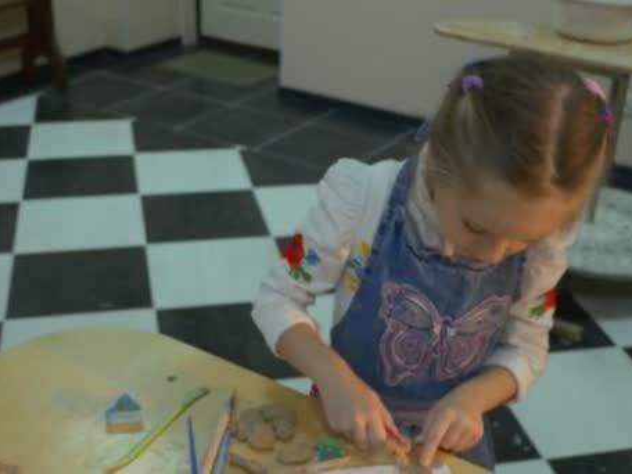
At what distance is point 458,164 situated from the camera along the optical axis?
2.44ft

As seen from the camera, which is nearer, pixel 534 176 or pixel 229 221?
pixel 534 176

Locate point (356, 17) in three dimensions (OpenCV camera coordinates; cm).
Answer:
(15, -80, 306)

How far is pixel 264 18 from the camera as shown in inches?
151

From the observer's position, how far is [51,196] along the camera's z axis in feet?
7.98

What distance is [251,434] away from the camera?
0.76m

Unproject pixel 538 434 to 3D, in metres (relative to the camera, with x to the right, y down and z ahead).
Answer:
(0.42, 0.38, 1.60)

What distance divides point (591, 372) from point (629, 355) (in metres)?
0.12

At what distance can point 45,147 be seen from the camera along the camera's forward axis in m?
2.77

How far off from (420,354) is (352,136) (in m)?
2.12

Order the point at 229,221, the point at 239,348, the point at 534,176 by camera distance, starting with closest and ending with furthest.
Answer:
the point at 534,176
the point at 239,348
the point at 229,221

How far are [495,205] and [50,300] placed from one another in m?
1.43

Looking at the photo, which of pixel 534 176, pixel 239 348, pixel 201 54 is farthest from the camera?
pixel 201 54

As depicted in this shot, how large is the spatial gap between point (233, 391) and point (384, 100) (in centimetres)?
243

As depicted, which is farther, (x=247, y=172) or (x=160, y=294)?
(x=247, y=172)

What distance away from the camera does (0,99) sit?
125 inches

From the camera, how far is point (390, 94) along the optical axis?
3.11 m

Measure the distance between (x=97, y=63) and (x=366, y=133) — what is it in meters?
1.37

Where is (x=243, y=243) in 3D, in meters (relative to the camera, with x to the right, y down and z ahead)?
(-0.19, 0.02, 2.22)

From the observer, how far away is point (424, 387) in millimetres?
957

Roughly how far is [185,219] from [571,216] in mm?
1647

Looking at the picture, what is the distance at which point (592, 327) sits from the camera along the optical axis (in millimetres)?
1925

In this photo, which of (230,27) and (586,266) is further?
(230,27)
